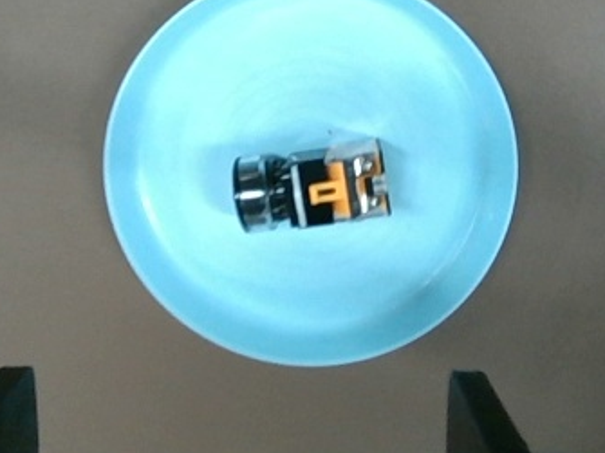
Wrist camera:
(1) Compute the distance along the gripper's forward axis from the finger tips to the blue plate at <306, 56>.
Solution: About 164 mm.
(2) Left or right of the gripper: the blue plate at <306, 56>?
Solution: Right.
